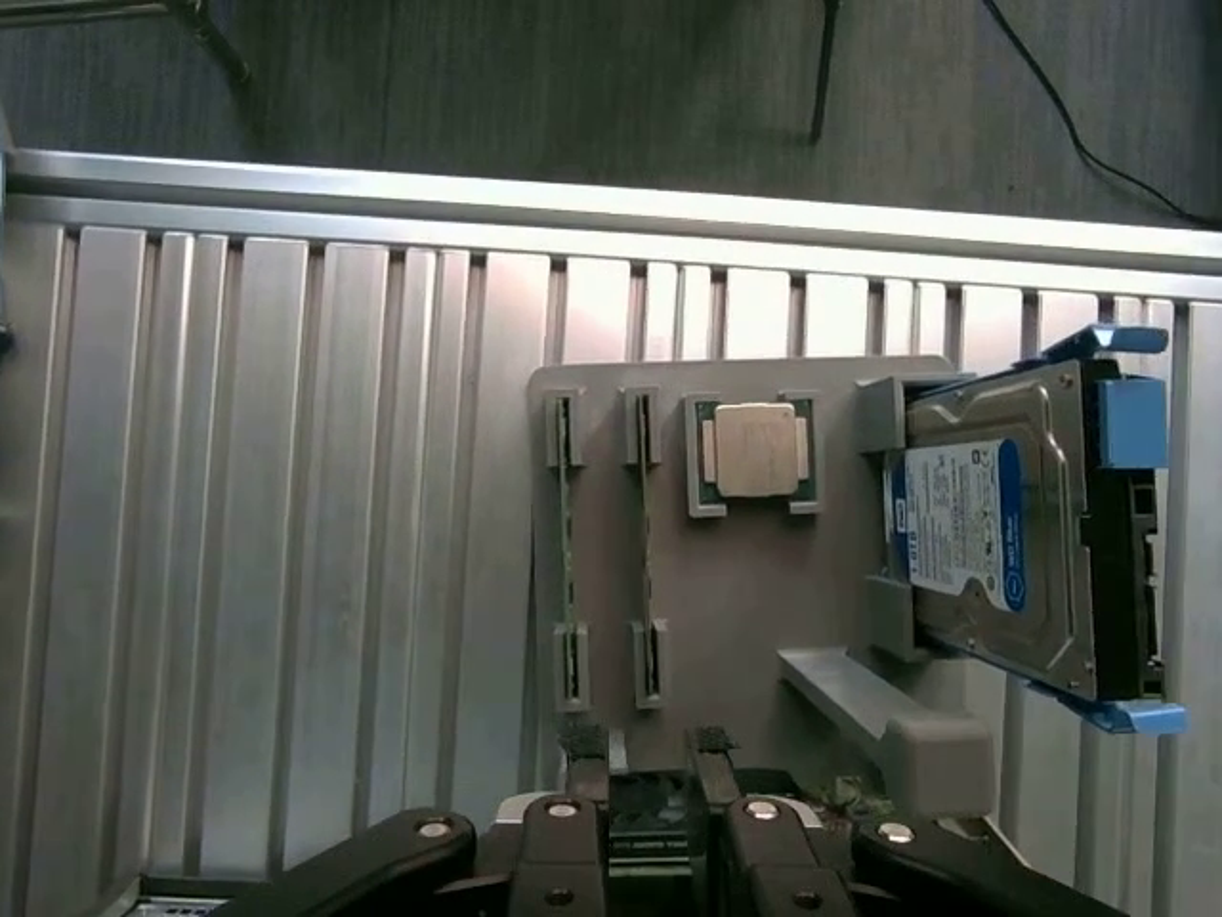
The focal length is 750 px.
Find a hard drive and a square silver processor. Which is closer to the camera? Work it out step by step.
Hard drive: pixel (1020, 486), depth ~ 24.7 cm
Square silver processor: pixel (753, 444), depth ~ 35.0 cm
Compare the depths: 24.7 < 35.0
Answer: hard drive
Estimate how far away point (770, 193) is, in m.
1.26
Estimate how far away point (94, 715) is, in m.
0.35
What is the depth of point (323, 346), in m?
0.36
